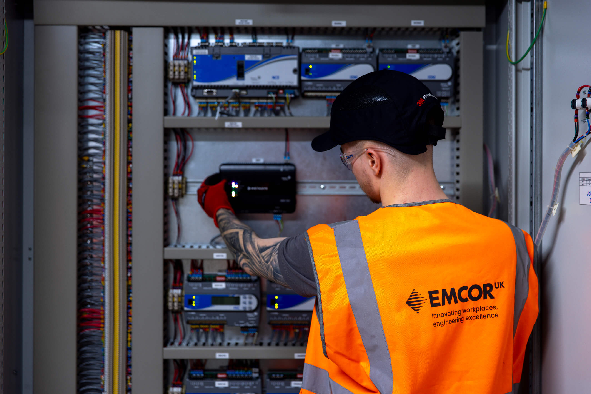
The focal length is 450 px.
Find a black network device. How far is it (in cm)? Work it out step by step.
Position in the image: (260, 187)
Edge pixels: (221, 176), (295, 192)
Span in the image = sqrt((295 - 221)**2 + (192 - 176)**2) = 76 px
Real span ~ 19.4 cm
Depth = focal length * real span / span in the image = 450 * 19.4 / 76 = 114.9 cm
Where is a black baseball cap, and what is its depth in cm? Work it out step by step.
Position in the image: (384, 113)
Edge pixels: (331, 117), (441, 110)
Span in the image = sqrt((441 - 331)**2 + (117 - 110)**2) = 110 px
Real span ~ 18.9 cm
Depth = focal length * real span / span in the image = 450 * 18.9 / 110 = 77.3 cm
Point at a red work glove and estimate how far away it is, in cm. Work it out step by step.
Position in the image: (213, 196)
Edge pixels: (211, 175), (216, 226)
Span in the image = sqrt((216 - 211)**2 + (226 - 175)**2) = 51 px
Real span ~ 12.8 cm
Depth = focal length * real span / span in the image = 450 * 12.8 / 51 = 112.9 cm
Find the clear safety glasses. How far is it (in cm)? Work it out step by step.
Position in the image: (358, 153)
Edge pixels: (340, 160), (390, 149)
Span in the image = sqrt((390 - 340)**2 + (160 - 149)**2) = 51 px
Real span ~ 9.5 cm
Depth = focal length * real span / span in the image = 450 * 9.5 / 51 = 83.8 cm
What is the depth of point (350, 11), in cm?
111.7
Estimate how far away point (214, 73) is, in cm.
114.9
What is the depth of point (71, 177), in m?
1.104
